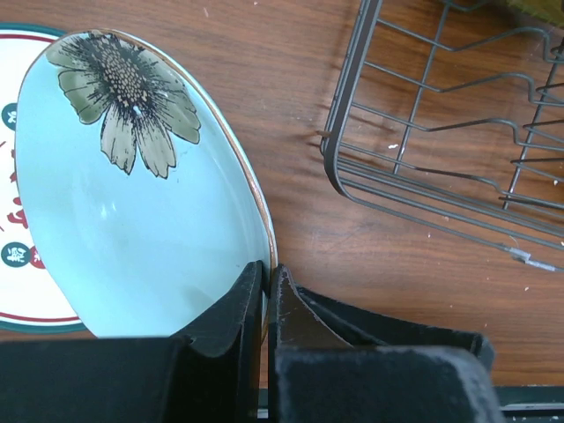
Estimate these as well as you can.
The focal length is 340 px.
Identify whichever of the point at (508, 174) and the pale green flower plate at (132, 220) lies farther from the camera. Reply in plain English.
Probably the point at (508, 174).
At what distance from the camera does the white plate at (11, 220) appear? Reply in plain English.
Maybe 23.2 cm.
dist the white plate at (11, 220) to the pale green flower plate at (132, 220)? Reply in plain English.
Around 12.9 cm.
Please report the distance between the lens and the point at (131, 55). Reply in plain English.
Estimated at 14.0 cm.
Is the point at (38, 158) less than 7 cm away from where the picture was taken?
Nope
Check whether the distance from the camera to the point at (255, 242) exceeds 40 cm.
Nope
